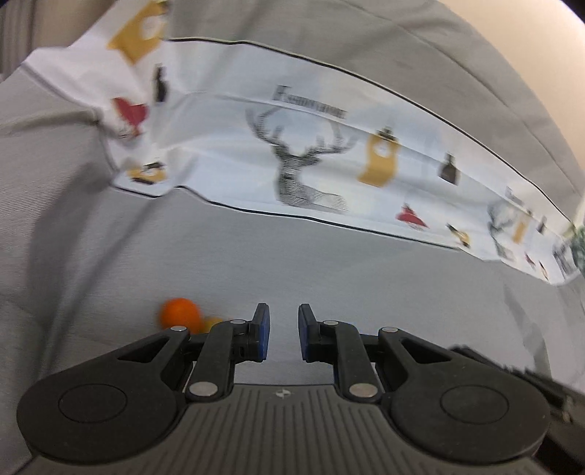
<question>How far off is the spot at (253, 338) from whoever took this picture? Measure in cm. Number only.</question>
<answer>10.5</answer>
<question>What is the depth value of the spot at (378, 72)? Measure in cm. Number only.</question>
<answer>38.2</answer>
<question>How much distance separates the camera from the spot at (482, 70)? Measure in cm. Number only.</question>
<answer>36.6</answer>
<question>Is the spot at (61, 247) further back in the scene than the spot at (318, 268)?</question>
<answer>no</answer>
